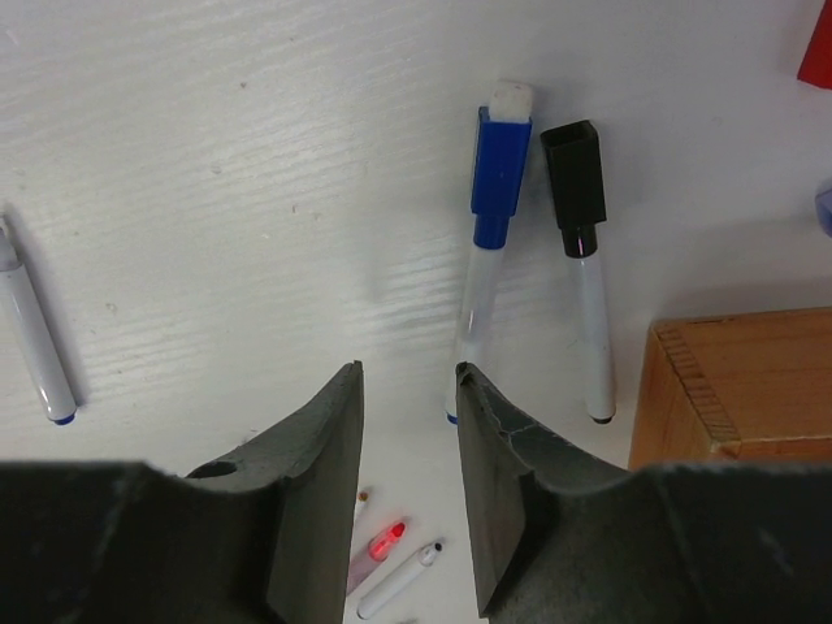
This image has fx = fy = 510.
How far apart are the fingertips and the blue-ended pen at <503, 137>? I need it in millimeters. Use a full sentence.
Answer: The separation between the fingertips and the blue-ended pen at <503, 137> measures 70 millimeters.
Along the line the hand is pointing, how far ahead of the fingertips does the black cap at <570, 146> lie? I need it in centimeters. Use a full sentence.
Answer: The along-axis distance from the fingertips to the black cap at <570, 146> works out to 2.3 centimeters.
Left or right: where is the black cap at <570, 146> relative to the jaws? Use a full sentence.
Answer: The black cap at <570, 146> is positioned to the gripper's right.
